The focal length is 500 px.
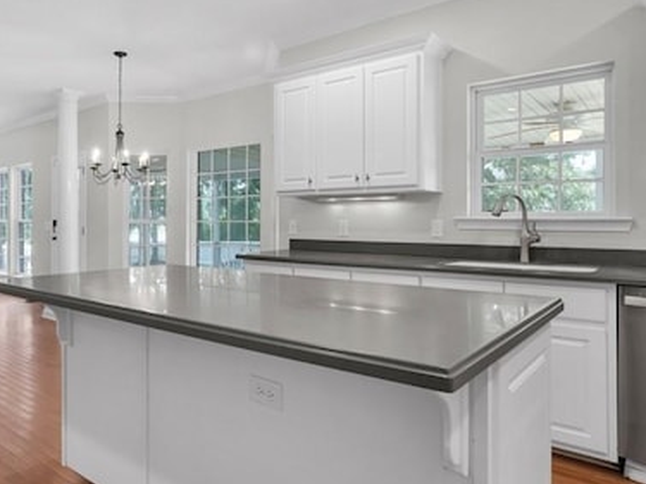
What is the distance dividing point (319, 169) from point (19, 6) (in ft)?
8.40

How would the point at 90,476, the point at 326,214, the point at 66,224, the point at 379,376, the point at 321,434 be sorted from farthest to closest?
1. the point at 66,224
2. the point at 326,214
3. the point at 90,476
4. the point at 321,434
5. the point at 379,376

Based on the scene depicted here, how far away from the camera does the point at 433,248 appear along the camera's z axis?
370 cm

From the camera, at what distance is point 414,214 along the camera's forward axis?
3.80 metres

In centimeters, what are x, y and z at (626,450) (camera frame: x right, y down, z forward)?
(137, 95, 259)

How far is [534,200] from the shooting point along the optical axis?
344 cm

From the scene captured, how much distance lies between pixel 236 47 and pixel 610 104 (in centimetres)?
294

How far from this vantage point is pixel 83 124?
6100 millimetres

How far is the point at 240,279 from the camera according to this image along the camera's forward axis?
217cm

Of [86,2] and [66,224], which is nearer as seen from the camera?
[86,2]

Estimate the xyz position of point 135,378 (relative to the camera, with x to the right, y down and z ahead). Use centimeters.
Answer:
(-74, 53, 188)

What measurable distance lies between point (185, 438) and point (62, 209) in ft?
15.4

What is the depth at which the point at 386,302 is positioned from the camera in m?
1.67

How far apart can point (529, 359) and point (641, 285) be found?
127 cm

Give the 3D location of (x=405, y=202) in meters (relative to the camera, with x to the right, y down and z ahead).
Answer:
(0.59, -0.30, 3.83)

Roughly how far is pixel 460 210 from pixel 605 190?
817mm

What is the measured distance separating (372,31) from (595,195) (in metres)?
1.93

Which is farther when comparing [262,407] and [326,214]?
[326,214]

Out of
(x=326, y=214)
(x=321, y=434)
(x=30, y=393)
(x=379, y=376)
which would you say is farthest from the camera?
(x=326, y=214)

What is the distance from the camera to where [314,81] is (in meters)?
3.83

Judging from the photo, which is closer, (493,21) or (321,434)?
(321,434)

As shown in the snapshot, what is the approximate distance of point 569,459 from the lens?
2781mm

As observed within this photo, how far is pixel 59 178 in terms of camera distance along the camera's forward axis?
557 centimetres
